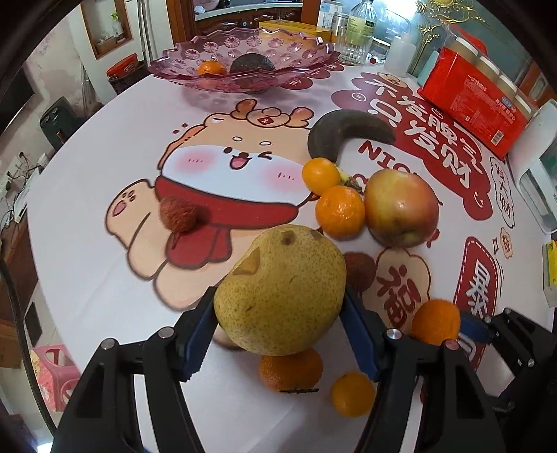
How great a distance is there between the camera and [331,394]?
5.00 inches

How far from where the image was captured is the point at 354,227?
0.15 metres

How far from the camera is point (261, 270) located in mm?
90

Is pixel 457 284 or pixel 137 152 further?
pixel 137 152

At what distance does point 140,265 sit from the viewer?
0.16 metres

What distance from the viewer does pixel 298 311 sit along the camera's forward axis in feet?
0.27

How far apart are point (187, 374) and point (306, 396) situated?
4.26 inches

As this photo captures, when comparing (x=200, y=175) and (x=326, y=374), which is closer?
(x=326, y=374)

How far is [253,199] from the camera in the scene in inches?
7.34

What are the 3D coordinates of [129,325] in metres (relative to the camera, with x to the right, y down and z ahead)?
(-0.124, 0.075, 0.137)

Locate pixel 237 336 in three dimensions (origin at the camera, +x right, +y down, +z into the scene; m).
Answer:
(-0.018, 0.045, 0.088)

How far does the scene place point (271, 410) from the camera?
121mm

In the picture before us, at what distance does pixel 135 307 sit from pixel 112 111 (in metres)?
0.35

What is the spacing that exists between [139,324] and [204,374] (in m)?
0.07

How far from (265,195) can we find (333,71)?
1.063 ft

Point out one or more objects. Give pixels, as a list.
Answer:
- pink bowl (273, 57)

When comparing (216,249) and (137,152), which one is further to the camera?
(137,152)

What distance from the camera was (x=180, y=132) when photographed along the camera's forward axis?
0.22m
